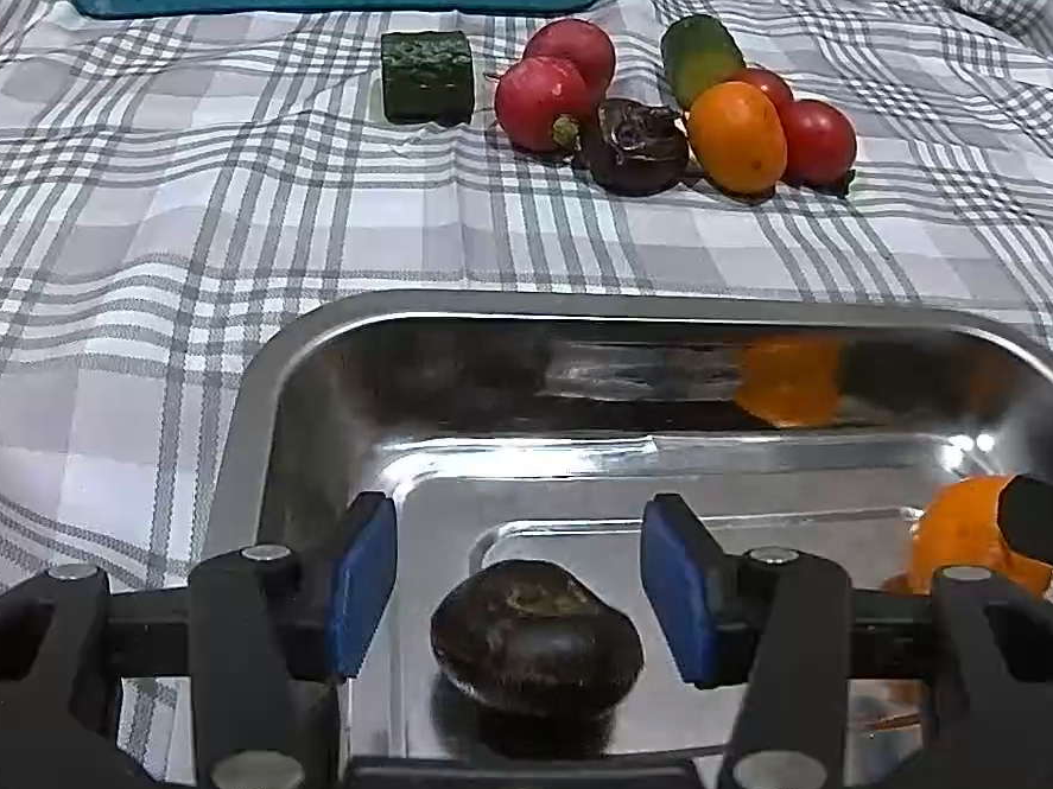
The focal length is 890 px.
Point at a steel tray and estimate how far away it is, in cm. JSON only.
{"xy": [302, 389], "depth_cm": 22.2}
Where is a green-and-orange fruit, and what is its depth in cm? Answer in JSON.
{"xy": [702, 57], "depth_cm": 37.9}
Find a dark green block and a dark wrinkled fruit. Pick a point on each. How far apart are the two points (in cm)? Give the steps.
Dark green block: pixel (429, 75), depth ≈ 34.2 cm
Dark wrinkled fruit: pixel (636, 146), depth ≈ 32.1 cm
Difference across the image ≈ 8.6 cm
Depth difference = 34.2 - 32.1 = 2.1 cm
Total distance = √(difference across the image² + depth difference²) = √(8.6² + 2.1²) = 8.9 cm
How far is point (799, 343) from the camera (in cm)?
25.8
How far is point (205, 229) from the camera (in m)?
0.278
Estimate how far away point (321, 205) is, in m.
0.302
